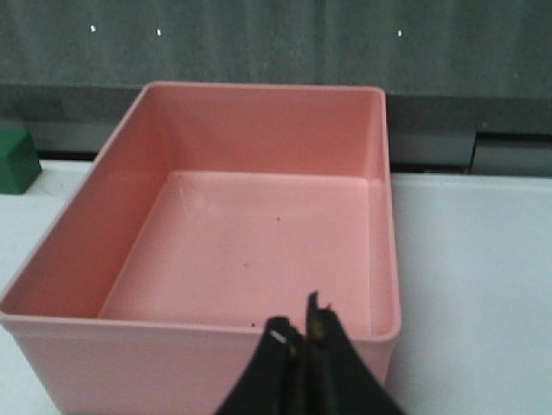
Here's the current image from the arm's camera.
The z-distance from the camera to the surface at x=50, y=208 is 60.6 centimeters.
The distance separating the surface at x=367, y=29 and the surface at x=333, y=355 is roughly 69.1 centimeters.
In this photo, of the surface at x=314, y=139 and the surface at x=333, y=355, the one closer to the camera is the surface at x=333, y=355.
